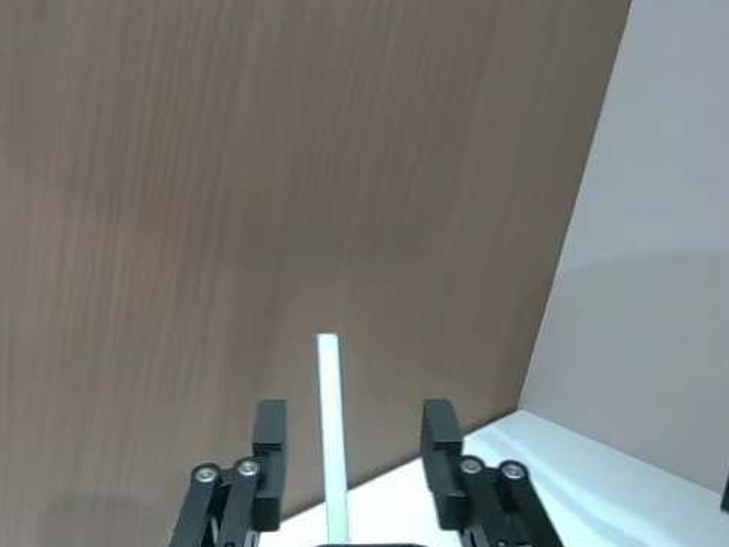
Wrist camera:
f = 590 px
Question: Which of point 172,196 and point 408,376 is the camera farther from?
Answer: Point 408,376

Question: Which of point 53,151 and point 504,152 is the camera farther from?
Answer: Point 504,152

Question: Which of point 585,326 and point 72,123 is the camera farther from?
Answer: Point 585,326

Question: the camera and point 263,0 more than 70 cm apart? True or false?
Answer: False

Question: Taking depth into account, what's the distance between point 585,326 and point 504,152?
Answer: About 28.2 cm

